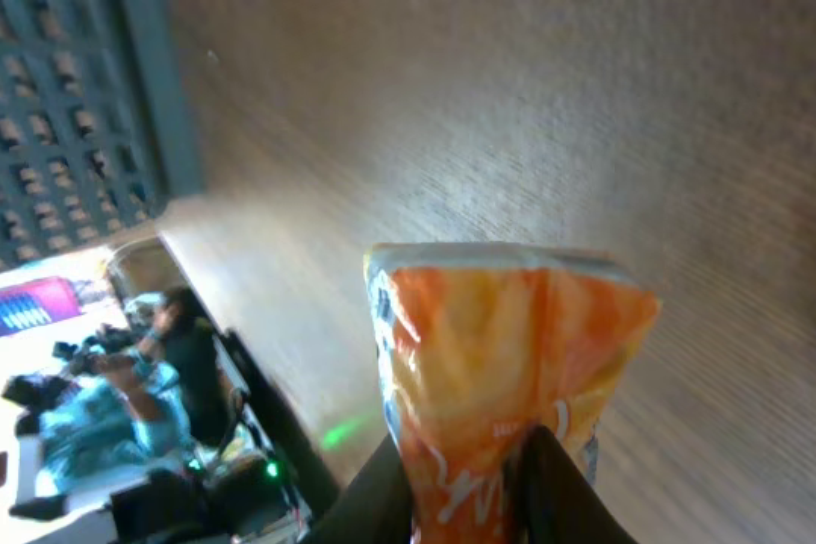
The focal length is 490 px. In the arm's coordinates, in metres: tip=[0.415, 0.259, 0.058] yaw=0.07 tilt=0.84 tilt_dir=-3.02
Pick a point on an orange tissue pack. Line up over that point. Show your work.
Orange tissue pack: pixel (515, 323)
Where the gripper would land: (651, 324)
Offset right in the picture ≈ 0.006 m, ignoring height (the point only appears left of the landing spot because of the viewpoint)
Offset up in the picture ≈ 0.030 m
Picture right, in the arm's axes = (cos(yaw), sin(yaw)) = (cos(0.07), sin(0.07)) = (0.998, 0.070)
Picture up, in the arm's axes = (-sin(yaw), cos(yaw)) = (-0.070, 0.998)
Move = offset right · picture right + offset up · picture up = 0.006 · (0.998, 0.070) + 0.030 · (-0.070, 0.998) = (0.004, 0.030) m
New position = tip + move = (0.415, 0.259) + (0.004, 0.030) = (0.419, 0.289) m
Length of the move = √(0.004² + 0.030²) = 0.030 m
Lined up before moving (within 0.02 m)? 0.030 ≥ 0.02, so no
